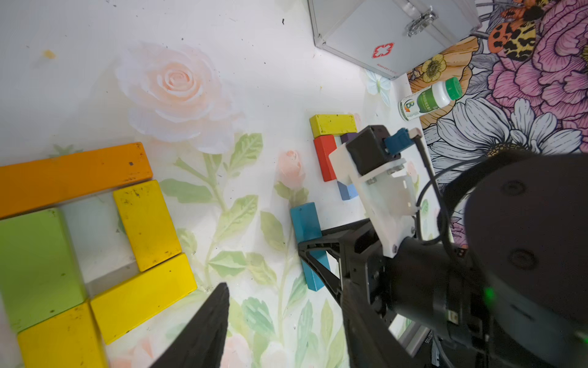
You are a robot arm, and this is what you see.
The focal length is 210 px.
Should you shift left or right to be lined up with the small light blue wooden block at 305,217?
Right
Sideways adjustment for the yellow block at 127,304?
11.2 cm to the left
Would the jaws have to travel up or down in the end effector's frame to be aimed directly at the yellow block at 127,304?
Down
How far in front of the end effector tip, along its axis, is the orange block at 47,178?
5.8 cm
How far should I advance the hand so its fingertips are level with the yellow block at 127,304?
2.9 cm
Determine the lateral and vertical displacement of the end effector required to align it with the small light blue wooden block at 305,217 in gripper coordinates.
2.1 cm to the right / 6.0 cm down
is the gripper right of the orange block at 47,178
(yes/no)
Yes
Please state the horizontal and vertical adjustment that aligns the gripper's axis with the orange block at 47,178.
15.7 cm to the left / 2.7 cm up
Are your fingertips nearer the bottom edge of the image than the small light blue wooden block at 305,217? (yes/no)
Yes
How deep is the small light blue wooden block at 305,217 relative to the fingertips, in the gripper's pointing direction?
13.5 cm
